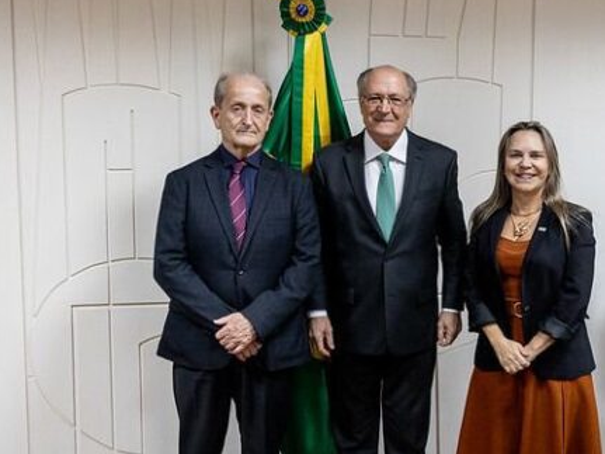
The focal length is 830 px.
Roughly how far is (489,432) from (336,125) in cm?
118

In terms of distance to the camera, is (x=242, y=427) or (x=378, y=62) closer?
(x=242, y=427)

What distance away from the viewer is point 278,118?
293cm

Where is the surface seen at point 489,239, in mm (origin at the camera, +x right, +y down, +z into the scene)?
(616, 42, 2730)

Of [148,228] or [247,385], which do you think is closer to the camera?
[247,385]

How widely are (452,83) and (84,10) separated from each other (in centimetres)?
142

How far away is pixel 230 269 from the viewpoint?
2571 millimetres

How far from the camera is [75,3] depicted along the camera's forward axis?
306 centimetres

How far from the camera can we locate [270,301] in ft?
8.33

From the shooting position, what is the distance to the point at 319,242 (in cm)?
267

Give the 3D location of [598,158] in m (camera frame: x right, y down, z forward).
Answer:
(1.23, -0.29, 3.44)

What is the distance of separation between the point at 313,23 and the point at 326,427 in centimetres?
143

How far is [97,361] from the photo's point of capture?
3.18 metres

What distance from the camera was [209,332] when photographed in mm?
2546

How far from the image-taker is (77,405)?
317 cm

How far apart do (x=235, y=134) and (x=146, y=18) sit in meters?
0.79

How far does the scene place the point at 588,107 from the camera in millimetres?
3409

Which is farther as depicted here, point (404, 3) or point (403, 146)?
point (404, 3)

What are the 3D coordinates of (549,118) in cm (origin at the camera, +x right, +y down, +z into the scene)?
(101, -44, 339)

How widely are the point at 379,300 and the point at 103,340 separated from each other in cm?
114

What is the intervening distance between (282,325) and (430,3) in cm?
145
